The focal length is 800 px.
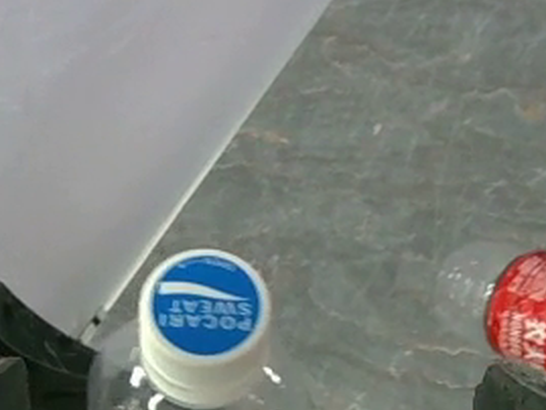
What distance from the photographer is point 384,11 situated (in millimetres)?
690

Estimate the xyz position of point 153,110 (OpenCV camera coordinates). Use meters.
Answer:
(-0.115, -0.089, 0.776)

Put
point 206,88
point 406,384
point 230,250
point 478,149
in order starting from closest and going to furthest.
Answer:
point 406,384
point 478,149
point 230,250
point 206,88

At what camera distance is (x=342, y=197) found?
623mm

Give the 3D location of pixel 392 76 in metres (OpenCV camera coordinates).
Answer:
(0.095, -0.101, 0.647)

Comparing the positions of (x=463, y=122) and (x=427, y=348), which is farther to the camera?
(x=463, y=122)

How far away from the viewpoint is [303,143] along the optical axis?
0.68m

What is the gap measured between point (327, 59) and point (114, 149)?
222 mm

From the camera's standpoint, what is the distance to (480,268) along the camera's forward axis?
44.5cm

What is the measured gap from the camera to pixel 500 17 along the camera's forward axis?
0.60 meters

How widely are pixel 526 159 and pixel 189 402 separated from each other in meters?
0.40

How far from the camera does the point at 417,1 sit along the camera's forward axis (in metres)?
0.67

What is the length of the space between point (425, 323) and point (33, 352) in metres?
0.32

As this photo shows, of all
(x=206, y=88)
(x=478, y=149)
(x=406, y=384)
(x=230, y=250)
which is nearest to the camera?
(x=406, y=384)

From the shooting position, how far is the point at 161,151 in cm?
79.8

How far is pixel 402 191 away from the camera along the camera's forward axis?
0.59m

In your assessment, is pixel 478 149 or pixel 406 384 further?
pixel 478 149

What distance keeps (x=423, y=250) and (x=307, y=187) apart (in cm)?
13.6

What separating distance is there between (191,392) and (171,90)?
0.62m

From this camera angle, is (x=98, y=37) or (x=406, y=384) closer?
(x=406, y=384)

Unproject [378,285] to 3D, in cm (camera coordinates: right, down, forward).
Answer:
(7.4, 5.7, 56.1)

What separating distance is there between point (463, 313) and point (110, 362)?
0.27m

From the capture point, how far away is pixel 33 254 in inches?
30.41
